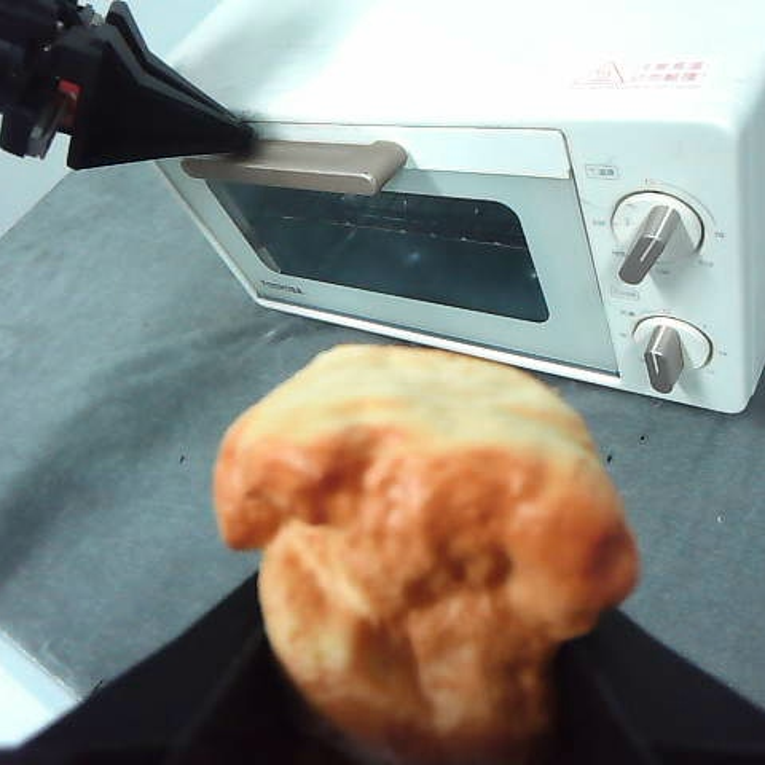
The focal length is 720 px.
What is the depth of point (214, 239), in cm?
52.6
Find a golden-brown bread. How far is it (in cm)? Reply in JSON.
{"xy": [426, 541], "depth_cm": 7.7}
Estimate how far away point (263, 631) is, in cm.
8.7
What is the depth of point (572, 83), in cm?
28.1
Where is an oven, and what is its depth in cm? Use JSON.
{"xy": [555, 206], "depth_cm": 31.1}
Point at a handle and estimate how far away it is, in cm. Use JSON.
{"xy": [300, 163], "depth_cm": 34.6}
